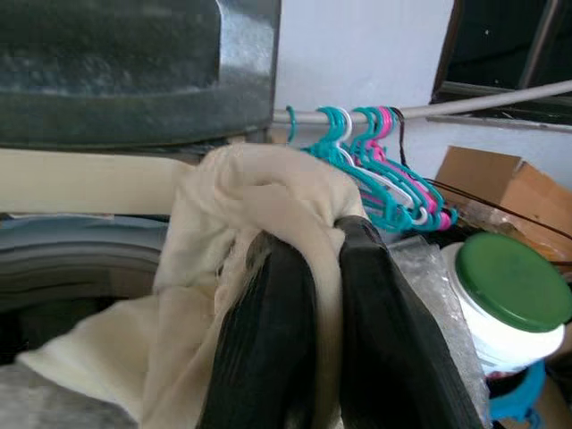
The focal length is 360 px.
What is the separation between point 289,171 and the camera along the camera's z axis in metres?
0.09

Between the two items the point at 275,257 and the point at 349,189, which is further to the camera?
the point at 349,189

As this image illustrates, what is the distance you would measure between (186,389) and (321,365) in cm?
3.8

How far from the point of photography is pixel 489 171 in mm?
845

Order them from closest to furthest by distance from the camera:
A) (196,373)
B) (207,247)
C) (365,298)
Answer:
(365,298) → (196,373) → (207,247)

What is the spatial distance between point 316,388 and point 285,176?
5.0 cm

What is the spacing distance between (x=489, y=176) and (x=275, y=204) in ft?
2.96

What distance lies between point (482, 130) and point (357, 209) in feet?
3.08

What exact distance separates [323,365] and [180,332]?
2.49 inches

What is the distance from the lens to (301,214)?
73 mm

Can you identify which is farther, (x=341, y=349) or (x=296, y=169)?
(x=296, y=169)

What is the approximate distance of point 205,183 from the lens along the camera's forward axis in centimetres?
11.4

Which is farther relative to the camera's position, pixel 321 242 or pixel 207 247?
pixel 207 247

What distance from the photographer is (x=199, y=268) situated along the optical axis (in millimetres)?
124

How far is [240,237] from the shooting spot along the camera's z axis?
99 millimetres

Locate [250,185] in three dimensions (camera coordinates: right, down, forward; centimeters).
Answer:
(-1.0, -0.7, 9.7)

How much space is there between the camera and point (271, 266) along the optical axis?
6.3 centimetres

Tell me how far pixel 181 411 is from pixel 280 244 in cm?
4.4

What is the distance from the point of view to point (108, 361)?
0.12 meters

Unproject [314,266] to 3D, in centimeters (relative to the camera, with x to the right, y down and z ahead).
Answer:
(0.5, 1.0, 6.5)

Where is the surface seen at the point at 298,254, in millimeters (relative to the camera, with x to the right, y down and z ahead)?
(2, 8, 66)

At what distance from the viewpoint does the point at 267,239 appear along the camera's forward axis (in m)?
0.07

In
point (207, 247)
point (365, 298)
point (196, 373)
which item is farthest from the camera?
point (207, 247)
